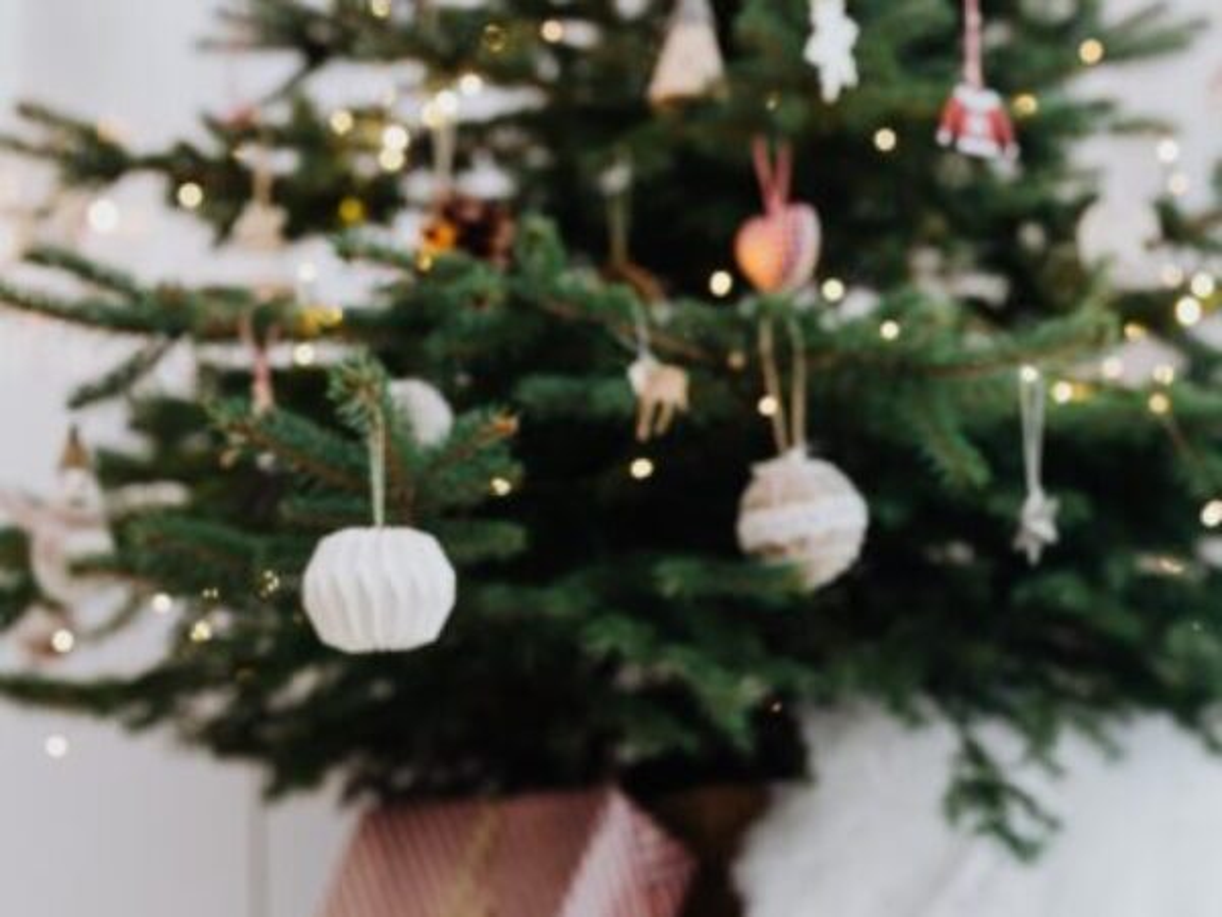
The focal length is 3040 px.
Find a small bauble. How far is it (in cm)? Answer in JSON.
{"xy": [379, 589], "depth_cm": 157.4}
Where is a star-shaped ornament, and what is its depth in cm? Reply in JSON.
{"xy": [1037, 526], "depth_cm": 186.9}
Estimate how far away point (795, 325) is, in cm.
176.1
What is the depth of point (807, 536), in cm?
179.6
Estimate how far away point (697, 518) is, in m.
2.006
